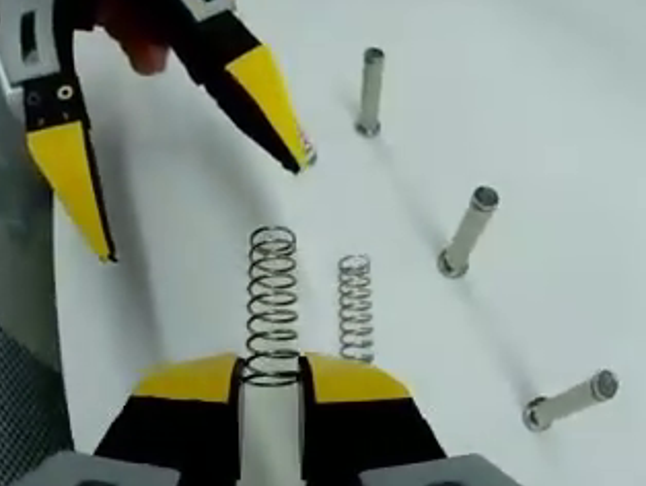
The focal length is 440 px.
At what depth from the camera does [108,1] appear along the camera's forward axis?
16.5cm

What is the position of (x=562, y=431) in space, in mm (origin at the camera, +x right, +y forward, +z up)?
(117, 173, -94)

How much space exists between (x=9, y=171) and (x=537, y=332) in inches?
12.82

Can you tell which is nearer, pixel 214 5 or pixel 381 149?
pixel 214 5

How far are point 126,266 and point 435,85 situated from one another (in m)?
0.241

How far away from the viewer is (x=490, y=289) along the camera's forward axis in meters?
0.214

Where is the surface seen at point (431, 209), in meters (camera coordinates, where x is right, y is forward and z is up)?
(0.061, 0.241, 0.018)

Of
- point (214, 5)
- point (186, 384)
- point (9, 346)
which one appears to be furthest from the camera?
point (9, 346)

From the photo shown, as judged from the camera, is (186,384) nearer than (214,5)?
Yes

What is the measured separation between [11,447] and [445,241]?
0.250m

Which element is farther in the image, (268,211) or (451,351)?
(268,211)

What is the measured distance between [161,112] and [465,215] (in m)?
0.218

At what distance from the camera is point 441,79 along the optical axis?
0.302 metres

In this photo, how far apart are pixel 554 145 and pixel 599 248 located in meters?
0.082

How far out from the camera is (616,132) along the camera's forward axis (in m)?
0.276

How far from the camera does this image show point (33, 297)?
0.716 ft

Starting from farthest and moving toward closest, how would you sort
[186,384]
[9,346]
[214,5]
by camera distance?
[9,346]
[214,5]
[186,384]

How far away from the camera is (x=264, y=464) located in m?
0.171

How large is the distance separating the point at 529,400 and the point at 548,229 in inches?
3.94

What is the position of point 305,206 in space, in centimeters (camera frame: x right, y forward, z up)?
(-1.0, 24.1, 2.0)

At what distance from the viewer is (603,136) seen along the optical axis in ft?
0.896

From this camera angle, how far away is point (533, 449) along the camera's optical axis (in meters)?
0.170

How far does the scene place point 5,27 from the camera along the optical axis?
118 mm
